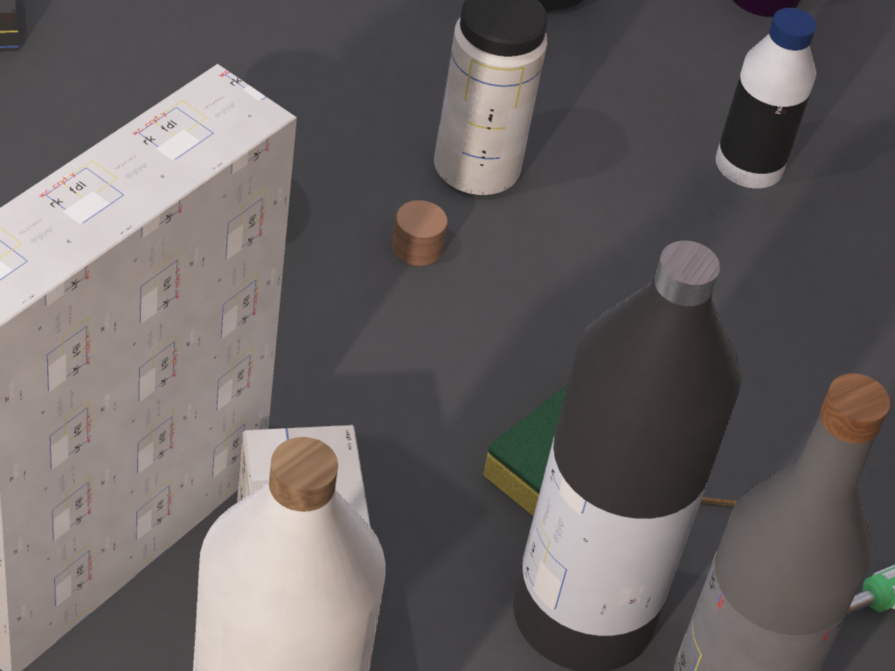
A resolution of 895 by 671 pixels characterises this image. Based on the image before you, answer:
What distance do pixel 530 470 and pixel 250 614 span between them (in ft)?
1.23

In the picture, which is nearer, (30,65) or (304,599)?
(304,599)

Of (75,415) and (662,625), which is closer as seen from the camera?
(75,415)

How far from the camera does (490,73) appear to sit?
1.41 meters

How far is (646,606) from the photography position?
3.979 ft

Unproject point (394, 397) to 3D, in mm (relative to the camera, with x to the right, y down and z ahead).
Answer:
(-34, 41, 1373)

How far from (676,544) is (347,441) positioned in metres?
0.21

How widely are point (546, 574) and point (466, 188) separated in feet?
1.24

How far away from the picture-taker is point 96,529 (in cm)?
118.0

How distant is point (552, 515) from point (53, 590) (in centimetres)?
28.2

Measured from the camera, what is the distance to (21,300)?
992 millimetres

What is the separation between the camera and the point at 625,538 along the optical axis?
1.15 meters

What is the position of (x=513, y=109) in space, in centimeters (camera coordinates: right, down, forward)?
(4.5, -15.4, 144.0)

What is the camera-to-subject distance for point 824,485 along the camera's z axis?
1046 mm

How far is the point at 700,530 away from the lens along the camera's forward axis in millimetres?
1332

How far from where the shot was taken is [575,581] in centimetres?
119.1

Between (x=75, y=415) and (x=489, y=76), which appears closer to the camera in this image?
(x=75, y=415)
